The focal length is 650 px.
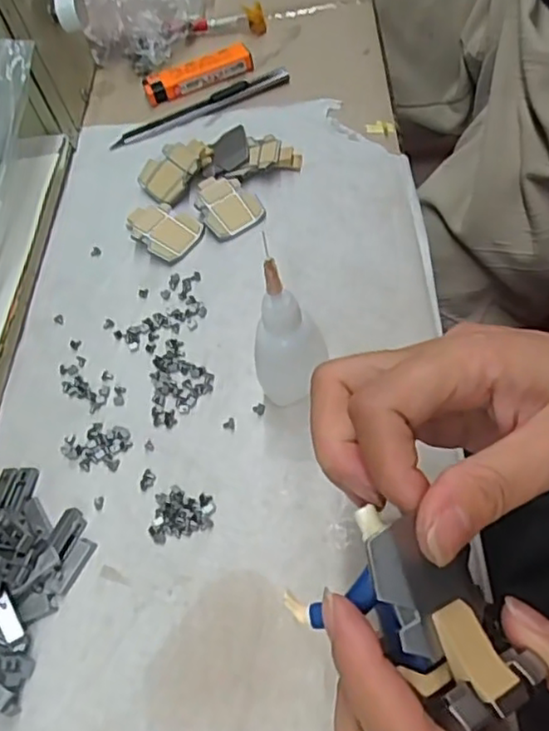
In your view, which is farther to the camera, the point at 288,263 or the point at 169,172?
the point at 169,172

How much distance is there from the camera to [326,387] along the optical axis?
20.8cm

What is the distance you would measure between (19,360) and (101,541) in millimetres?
117

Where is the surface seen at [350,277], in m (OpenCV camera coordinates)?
(0.041, -0.047, 0.350)

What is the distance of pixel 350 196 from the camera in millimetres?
381

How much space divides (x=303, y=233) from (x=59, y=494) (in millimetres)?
192

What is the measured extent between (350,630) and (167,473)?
148 mm

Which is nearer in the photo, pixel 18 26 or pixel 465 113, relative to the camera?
pixel 18 26

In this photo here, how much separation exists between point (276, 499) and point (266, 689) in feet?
0.243

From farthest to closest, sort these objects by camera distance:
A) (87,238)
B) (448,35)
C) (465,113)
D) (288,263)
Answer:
(465,113), (448,35), (87,238), (288,263)

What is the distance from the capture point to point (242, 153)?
0.402m

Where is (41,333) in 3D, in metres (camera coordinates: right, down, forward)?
(-0.129, -0.018, 0.361)

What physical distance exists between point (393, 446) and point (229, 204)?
0.240 m

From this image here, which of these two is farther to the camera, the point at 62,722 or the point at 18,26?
the point at 18,26

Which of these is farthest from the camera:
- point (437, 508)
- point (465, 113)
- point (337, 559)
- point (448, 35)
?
point (465, 113)

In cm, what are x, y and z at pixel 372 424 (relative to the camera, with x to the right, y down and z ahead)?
(2.7, 1.6, 18.3)

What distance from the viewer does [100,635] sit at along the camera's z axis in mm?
269

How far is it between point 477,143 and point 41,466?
0.544 meters

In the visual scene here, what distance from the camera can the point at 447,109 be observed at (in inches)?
29.16

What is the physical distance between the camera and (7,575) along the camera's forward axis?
27.1 cm

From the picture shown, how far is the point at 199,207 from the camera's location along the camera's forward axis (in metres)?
0.386

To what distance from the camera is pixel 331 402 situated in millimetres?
207

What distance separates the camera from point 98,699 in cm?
25.6
